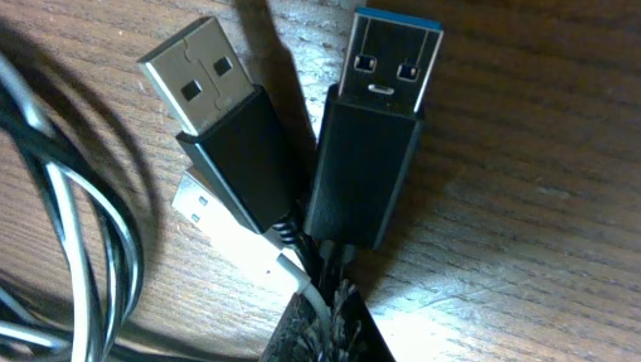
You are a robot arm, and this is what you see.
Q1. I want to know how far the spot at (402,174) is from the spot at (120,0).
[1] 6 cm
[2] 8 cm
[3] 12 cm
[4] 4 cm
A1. 1

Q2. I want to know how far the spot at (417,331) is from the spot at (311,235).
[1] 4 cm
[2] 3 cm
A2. 1

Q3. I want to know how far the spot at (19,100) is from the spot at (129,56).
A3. 3 cm

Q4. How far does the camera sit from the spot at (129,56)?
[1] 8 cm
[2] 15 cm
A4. 1

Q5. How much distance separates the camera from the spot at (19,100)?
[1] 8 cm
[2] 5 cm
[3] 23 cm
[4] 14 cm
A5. 1

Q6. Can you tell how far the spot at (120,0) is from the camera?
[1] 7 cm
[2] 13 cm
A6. 1

